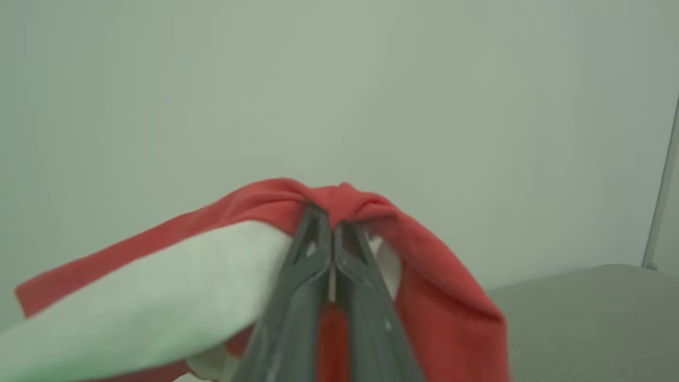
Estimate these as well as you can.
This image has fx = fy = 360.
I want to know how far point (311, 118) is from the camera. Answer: ~0.582 metres
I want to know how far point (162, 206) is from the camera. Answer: ~0.498 metres
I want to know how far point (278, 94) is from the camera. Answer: ~0.545 metres
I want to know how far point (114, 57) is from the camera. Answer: ~0.430 metres
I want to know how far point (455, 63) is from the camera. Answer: ~0.679 metres
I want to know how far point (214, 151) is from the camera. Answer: ~0.518 metres
